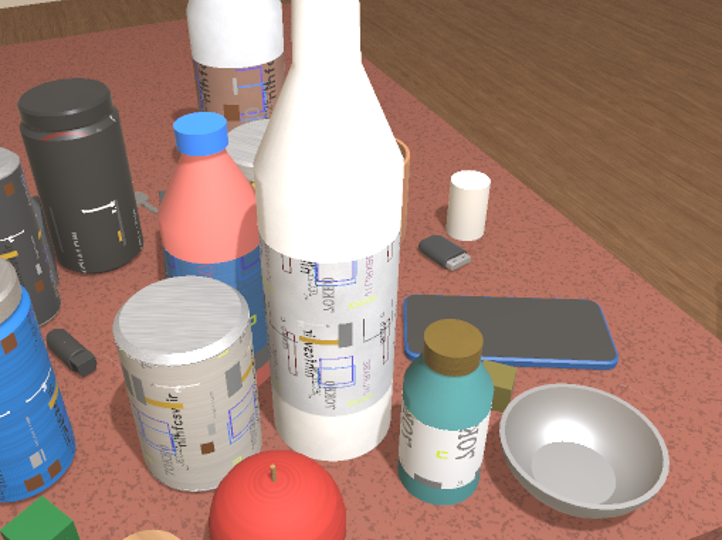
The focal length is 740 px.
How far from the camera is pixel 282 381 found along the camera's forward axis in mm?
427

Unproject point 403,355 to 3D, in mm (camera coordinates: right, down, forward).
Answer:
(30, 60, 529)

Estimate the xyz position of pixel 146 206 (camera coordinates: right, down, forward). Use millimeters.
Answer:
(-203, -61, 683)

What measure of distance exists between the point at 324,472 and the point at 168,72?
72.7cm

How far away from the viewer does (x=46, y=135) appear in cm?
52.1

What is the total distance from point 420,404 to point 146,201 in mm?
409

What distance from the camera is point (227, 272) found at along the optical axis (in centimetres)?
43.4

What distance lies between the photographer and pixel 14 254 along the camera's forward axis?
0.499 m

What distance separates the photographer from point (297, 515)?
34.9 centimetres

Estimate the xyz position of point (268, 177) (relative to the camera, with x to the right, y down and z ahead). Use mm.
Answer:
(-44, -44, 349)

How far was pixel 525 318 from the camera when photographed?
0.551m

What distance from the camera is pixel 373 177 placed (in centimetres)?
34.6

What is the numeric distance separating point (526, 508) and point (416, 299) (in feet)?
0.608

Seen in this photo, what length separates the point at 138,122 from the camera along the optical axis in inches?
32.93

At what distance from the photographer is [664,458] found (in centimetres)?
42.0
